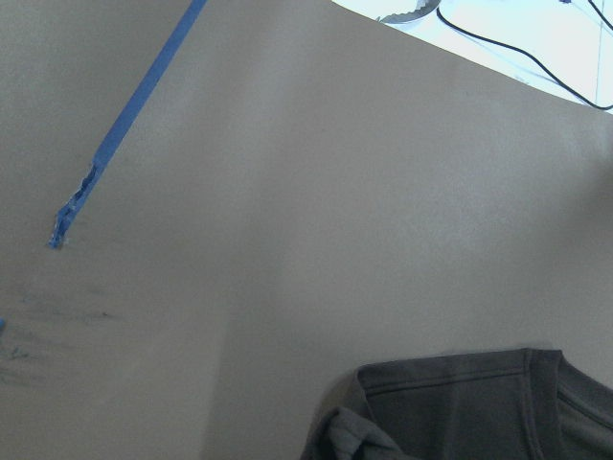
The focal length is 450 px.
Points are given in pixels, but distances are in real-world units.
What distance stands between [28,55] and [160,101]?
3.61 inches

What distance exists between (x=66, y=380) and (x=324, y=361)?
0.450 feet

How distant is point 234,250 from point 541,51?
0.495 metres

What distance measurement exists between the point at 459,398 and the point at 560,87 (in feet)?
1.444

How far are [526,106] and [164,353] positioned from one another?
1.083 feet

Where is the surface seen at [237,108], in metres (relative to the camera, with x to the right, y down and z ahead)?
(-0.049, -0.086, 0.310)

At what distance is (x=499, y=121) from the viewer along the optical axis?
1.157 ft

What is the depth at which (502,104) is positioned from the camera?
360mm

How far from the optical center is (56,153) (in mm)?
273

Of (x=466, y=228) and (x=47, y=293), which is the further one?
(x=466, y=228)

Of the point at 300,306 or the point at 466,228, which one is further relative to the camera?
the point at 466,228

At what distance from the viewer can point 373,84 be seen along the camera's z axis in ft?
1.121

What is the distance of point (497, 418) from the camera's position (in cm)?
26.3

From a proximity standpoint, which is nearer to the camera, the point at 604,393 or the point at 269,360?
the point at 269,360

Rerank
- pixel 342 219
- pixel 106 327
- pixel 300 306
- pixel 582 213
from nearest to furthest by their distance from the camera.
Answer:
pixel 106 327, pixel 300 306, pixel 342 219, pixel 582 213

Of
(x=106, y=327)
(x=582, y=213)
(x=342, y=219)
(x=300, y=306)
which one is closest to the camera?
(x=106, y=327)

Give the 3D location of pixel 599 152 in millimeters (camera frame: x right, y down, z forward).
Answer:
(236, -64, 359)

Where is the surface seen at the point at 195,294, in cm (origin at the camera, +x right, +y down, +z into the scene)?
(-6.4, 3.6, 25.8)

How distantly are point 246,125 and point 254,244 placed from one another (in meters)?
0.088

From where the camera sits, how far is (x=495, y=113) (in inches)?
13.97

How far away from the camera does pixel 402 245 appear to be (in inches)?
11.64

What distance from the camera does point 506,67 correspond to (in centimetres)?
52.8

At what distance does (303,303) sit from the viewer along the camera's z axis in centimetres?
26.8
